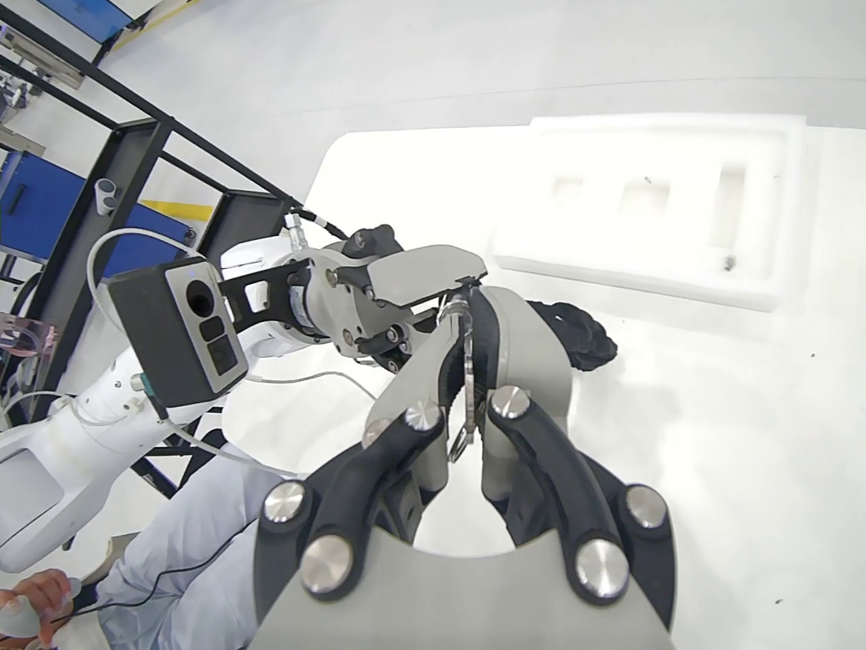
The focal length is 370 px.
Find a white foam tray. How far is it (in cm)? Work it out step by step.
Position in the image: (649, 253)
Edge pixels: (525, 173), (795, 216)
Size in pixels = √((795 − 525)² + (216 − 173)²) = 273 px
Real size ≈ 30.0 cm
Depth = focal length × real size / size in pixels = 370 × 30.0 / 273 = 40.7 cm
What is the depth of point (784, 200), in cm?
35.3
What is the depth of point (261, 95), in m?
2.091
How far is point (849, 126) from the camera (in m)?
0.879
